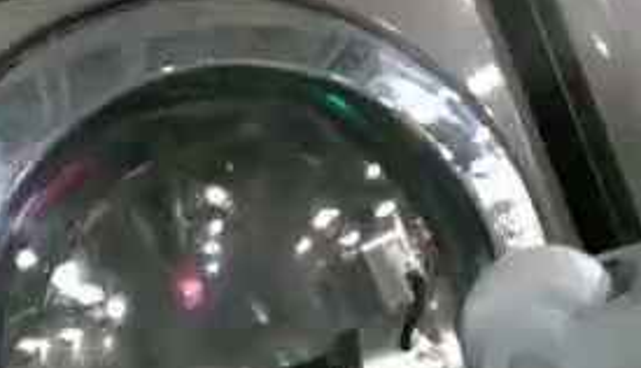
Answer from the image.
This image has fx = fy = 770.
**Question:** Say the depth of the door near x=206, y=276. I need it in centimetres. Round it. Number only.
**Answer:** 61

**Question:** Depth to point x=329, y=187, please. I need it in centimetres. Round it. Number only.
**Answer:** 66

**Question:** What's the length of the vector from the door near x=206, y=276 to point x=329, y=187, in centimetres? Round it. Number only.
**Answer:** 13

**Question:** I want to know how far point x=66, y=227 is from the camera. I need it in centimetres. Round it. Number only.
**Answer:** 57

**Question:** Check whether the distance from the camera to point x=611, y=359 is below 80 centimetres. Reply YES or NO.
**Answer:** YES

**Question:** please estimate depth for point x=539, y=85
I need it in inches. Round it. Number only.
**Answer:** 33

